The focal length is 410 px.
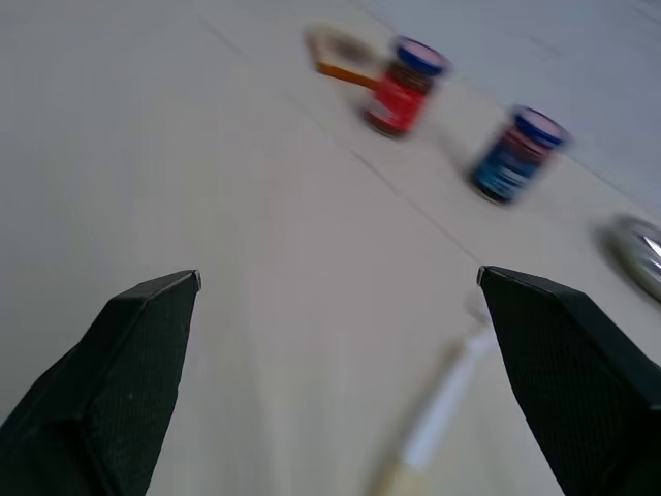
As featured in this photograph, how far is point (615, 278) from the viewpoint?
0.378 meters

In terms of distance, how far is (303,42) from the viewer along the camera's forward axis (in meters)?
0.527

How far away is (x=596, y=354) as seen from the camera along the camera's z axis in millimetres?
63

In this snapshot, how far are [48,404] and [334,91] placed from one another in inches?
18.68

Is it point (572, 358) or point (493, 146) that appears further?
point (493, 146)

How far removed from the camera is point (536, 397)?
7.7cm

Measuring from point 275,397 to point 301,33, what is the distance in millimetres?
500

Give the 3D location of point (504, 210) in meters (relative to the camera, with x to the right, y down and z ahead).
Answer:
(0.180, -0.037, 0.408)

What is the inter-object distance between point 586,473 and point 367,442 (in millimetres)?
140

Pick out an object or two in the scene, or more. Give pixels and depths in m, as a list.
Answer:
- toothbrush [445, 404]: 0.212 m

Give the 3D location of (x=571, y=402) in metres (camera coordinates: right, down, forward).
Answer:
(0.041, 0.026, 0.068)

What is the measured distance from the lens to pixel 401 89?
1.297 feet

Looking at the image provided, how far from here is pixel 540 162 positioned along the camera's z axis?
1.250 feet

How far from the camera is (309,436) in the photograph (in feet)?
0.609

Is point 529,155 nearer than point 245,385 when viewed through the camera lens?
No

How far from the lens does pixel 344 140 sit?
1.335 feet

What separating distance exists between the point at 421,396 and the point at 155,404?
0.553 feet

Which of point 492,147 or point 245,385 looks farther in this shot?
point 492,147
